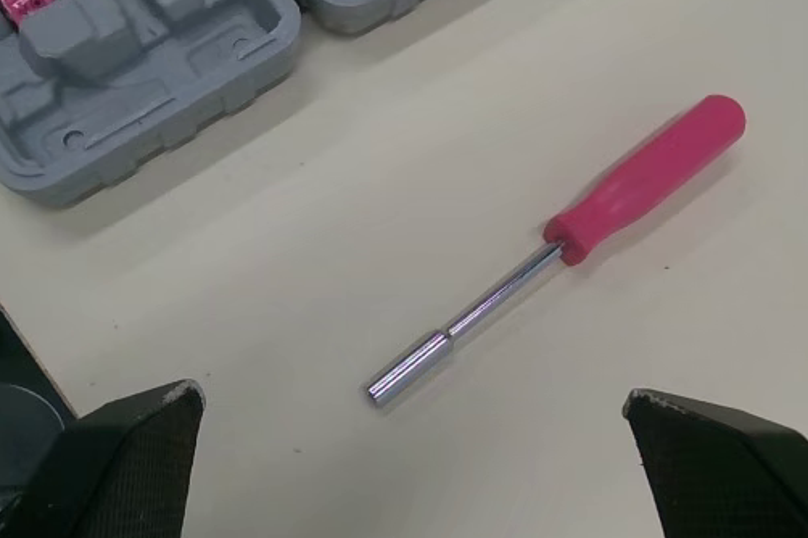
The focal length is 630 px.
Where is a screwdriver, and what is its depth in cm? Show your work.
Location: (654, 171)
Endpoints: (370, 399), (738, 104)
Span in the image = √((738 − 370)² + (399 − 104)²) = 472 px
True span ≈ 17.2 cm
Distance from the camera = focal length × true span ÷ span in the image = 630 × 17.2 ÷ 472 = 23.0 cm
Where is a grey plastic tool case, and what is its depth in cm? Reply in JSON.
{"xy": [115, 73], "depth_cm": 22.6}
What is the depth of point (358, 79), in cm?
24.0
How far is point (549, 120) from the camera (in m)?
0.241
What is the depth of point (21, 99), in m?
0.219
